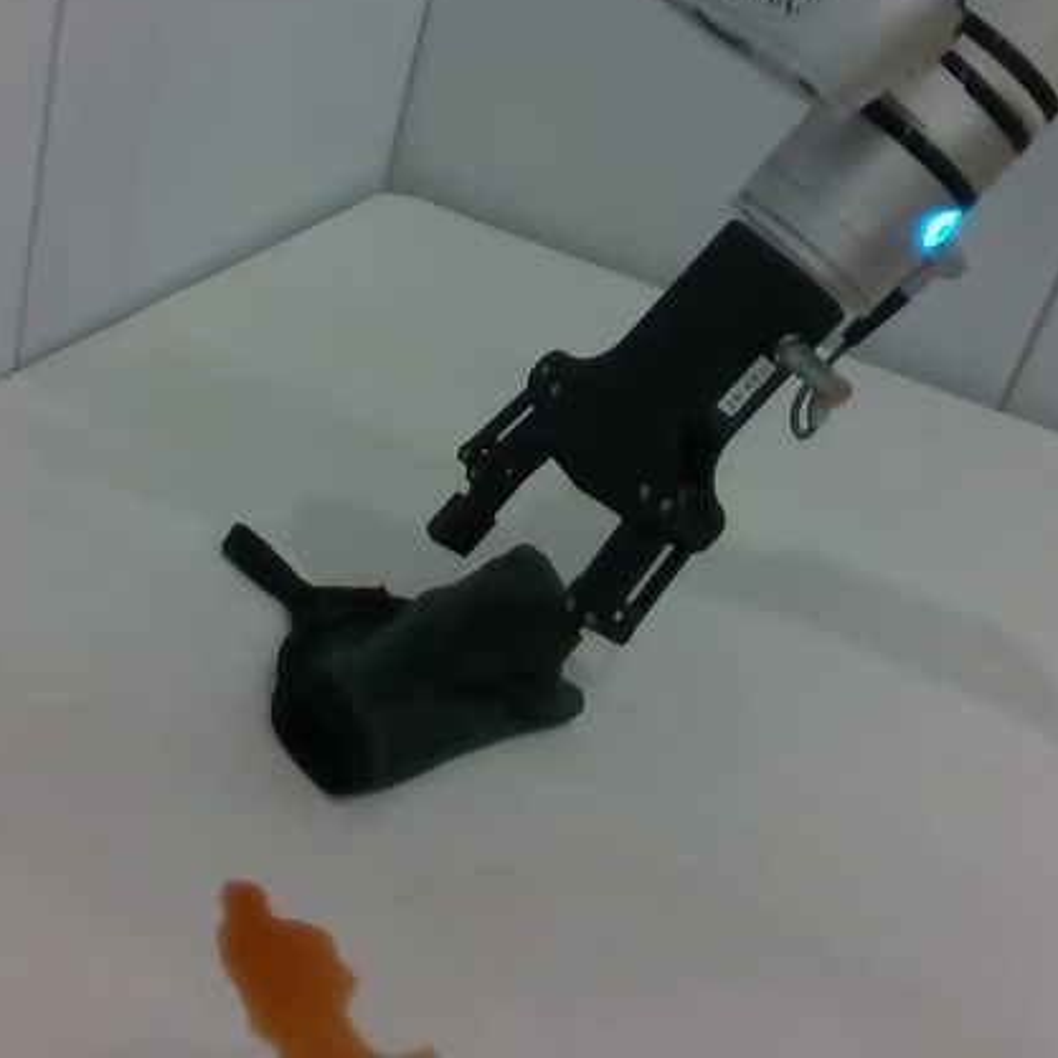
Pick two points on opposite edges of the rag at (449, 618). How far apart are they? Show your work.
True span ≈ 10.3 cm
Edge pixels: (274, 668), (565, 586)
Apparent span = √((565 − 274)² + (668 − 586)²) = 302 px
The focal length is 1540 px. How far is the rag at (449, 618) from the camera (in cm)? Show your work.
Depth = focal length × true span ÷ apparent span = 1540 × 10.3 ÷ 302 = 52.5 cm
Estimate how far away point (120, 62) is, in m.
0.639
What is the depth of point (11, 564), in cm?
53.6
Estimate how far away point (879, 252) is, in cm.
45.4
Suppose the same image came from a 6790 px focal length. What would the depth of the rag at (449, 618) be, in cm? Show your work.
Depth = focal length × true span ÷ apparent span = 6790 × 10.3 ÷ 302 = 231.6 cm
